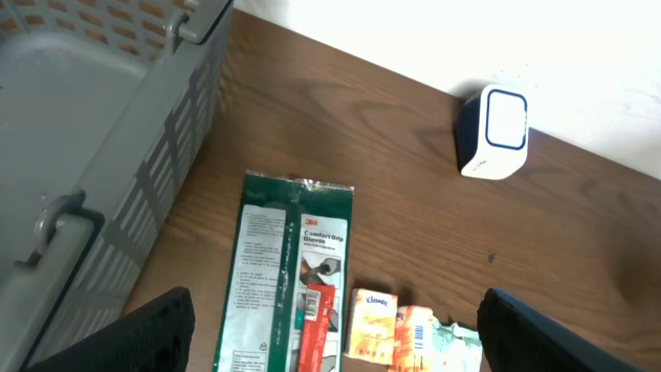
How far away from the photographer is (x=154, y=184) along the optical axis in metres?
0.234

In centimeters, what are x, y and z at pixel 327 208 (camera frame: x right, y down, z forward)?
(-0.4, 2.8, 43.8)

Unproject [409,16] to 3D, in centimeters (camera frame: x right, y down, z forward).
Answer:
(11.0, -23.8, 47.4)

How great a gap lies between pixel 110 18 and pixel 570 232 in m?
0.711

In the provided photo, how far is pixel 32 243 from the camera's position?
0.325 m

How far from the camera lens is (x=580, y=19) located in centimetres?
42.6

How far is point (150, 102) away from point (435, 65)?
0.461 metres

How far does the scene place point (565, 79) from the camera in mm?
509

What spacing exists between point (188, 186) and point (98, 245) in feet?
0.792

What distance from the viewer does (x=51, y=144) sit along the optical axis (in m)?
0.361

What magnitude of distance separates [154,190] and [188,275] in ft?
0.541

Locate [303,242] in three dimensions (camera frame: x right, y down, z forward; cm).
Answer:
(-3.3, 6.8, 41.0)

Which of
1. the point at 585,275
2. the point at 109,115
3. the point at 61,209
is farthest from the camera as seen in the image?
the point at 585,275

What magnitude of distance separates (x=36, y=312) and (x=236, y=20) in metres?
0.483

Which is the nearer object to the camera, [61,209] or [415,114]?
[61,209]

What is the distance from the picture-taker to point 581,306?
1.666 ft

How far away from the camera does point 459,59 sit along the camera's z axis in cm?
51.8

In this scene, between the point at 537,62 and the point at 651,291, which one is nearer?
the point at 537,62

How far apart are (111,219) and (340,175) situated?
0.325 meters

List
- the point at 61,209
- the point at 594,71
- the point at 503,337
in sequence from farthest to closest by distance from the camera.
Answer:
the point at 594,71, the point at 61,209, the point at 503,337

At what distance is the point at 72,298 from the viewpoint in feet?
0.550

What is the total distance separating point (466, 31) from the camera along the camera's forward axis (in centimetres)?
47.6
